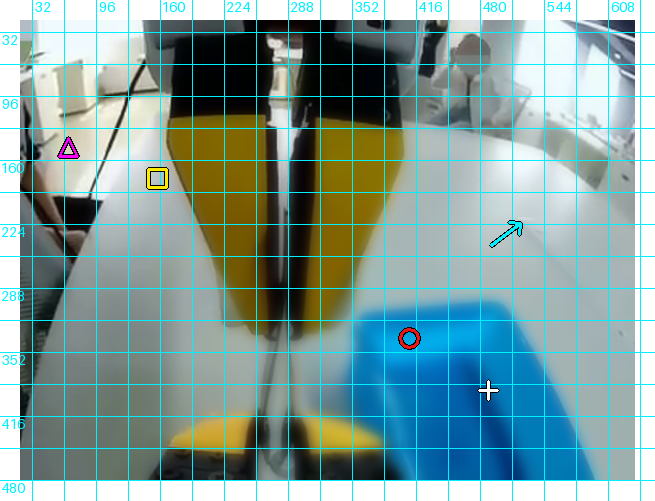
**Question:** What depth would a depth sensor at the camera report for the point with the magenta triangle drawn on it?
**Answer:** about 2125 millimetres

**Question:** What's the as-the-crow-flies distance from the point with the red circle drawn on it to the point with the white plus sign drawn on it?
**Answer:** about 81 millimetres

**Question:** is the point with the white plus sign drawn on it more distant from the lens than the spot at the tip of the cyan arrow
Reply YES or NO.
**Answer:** NO

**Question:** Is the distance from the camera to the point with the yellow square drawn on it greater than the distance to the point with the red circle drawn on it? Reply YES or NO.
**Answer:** YES

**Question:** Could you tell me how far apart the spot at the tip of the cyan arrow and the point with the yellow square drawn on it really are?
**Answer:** about 523 millimetres

